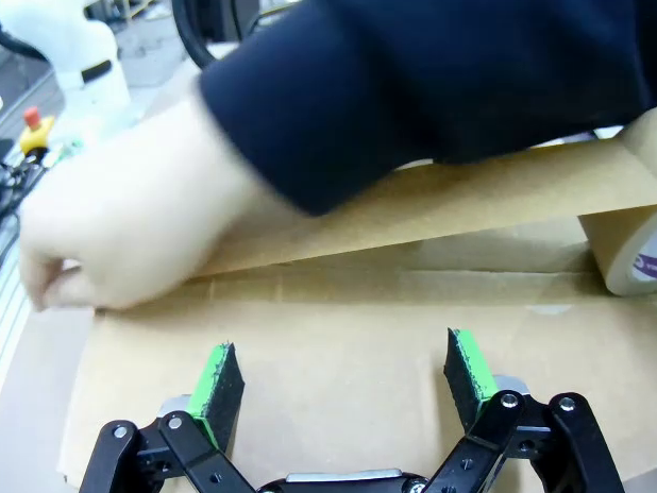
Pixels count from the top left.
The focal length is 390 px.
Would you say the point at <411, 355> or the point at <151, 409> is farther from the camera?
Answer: The point at <411, 355>
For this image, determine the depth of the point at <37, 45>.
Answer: 15.0 inches
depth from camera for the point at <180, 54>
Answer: 91.5 inches
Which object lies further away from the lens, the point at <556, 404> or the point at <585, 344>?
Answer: The point at <585, 344>
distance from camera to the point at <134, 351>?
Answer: 5.9 inches
